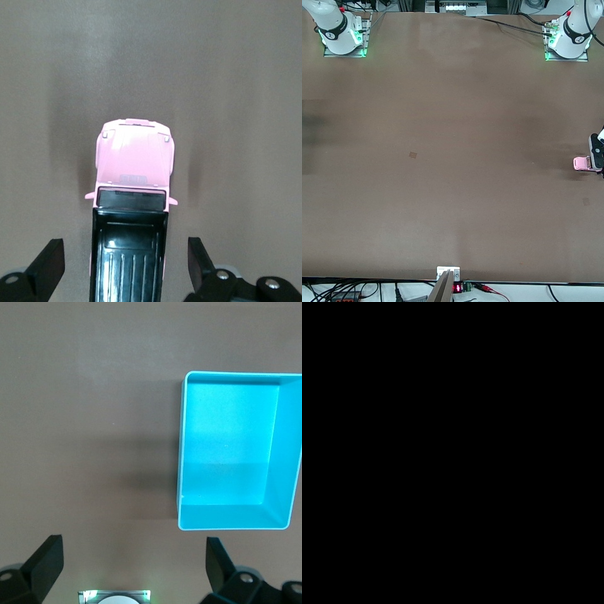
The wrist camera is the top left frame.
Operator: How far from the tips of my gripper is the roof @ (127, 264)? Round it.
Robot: 2 cm
